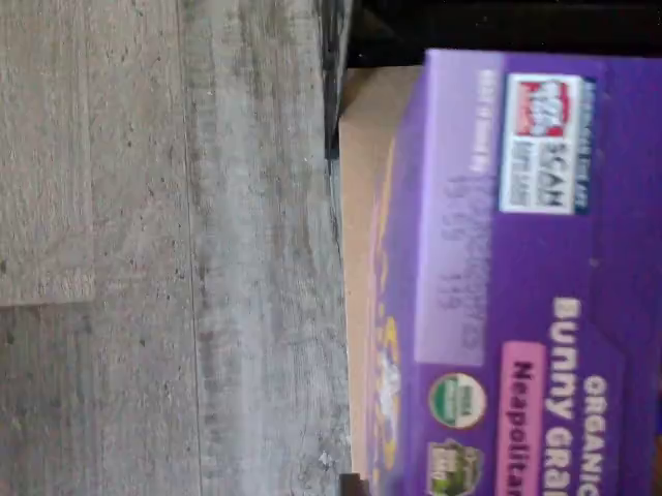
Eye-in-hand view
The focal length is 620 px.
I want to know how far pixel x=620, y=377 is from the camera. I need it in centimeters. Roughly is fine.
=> approximately 11 centimeters
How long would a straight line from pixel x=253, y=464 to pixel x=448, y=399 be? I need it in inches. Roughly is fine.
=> approximately 12 inches
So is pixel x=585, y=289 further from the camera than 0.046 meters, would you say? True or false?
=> true
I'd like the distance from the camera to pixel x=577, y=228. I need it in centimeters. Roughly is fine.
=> approximately 11 centimeters
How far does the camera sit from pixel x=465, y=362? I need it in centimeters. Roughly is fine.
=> approximately 11 centimeters
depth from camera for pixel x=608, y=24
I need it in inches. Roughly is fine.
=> approximately 10 inches
